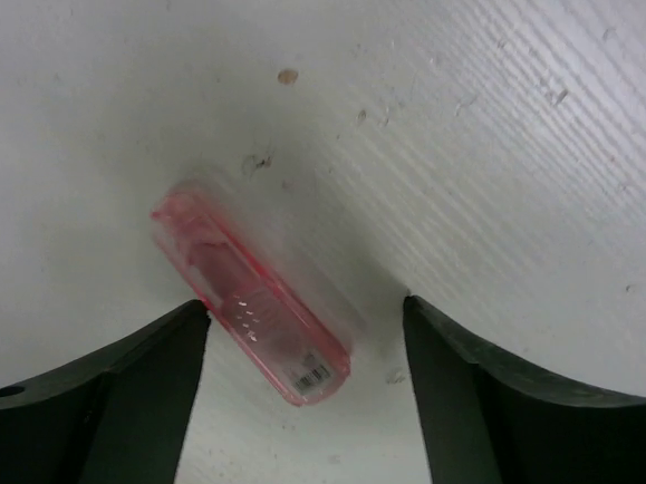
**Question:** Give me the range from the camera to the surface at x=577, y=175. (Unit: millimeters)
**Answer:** 130mm.

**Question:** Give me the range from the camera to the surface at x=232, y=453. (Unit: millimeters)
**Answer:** 176mm.

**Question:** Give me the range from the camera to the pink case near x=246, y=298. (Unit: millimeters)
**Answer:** 144mm.

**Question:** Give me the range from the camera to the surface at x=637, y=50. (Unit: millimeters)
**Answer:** 118mm.

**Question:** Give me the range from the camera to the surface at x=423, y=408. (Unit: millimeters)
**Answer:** 119mm.

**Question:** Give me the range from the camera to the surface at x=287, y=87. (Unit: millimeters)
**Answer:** 129mm.

